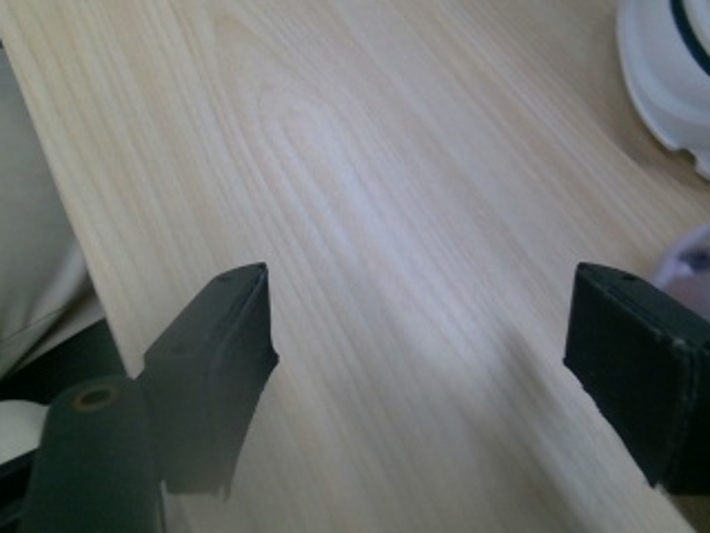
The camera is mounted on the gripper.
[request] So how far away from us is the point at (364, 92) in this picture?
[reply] 15.7 cm
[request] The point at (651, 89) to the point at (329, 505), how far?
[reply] 13.8 cm
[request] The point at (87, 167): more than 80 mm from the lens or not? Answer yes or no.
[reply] Yes
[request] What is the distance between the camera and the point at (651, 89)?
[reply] 12.9 cm
